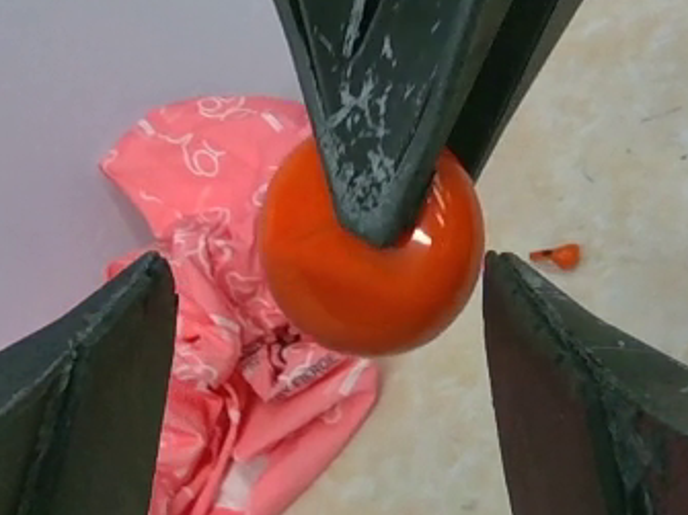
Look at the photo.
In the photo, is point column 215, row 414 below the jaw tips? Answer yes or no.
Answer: Yes.
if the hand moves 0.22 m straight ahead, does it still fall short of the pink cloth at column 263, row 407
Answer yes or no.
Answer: No.
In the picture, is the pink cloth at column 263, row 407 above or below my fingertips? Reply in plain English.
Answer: In the picture, the pink cloth at column 263, row 407 is below the fingertips.
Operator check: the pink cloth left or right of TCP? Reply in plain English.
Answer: Left, as far as I can tell.
